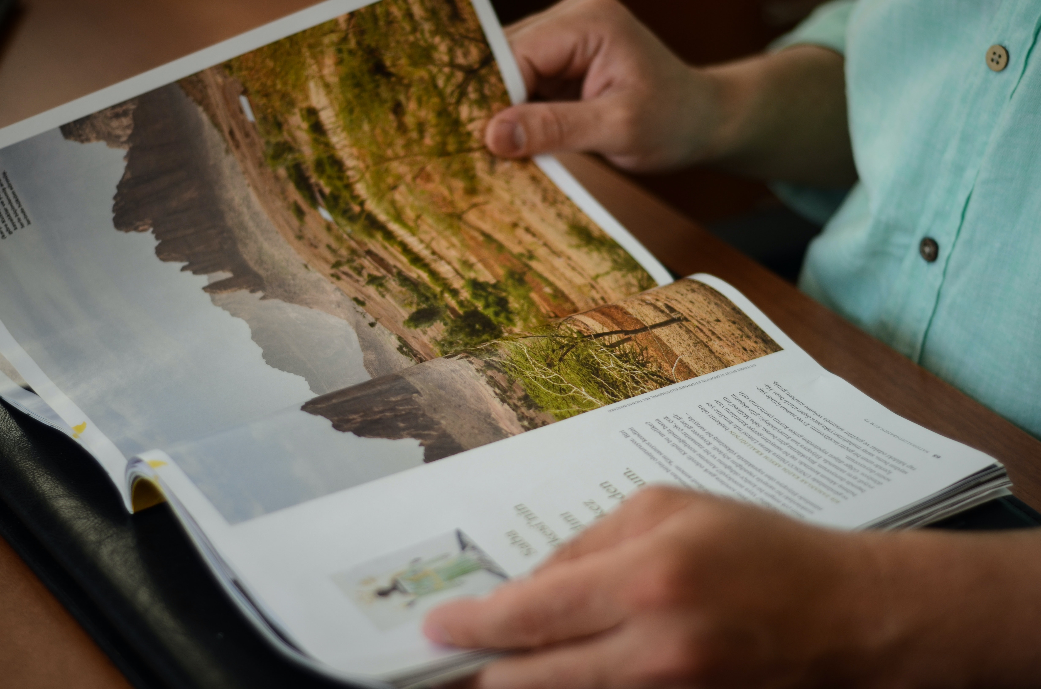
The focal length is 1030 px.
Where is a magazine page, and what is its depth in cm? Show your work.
Location: (531, 462)
Endpoints: (200, 537), (987, 456)
Apparent span = sqrt((987 - 200)^2 + (537 - 456)^2) = 791 px
Real span ≈ 26.0 cm
Depth = focal length * real span / apparent span = 1030 * 26.0 / 791 = 33.9 cm
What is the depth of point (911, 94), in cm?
49.8
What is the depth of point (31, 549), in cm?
34.0
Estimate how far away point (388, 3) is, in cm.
49.6
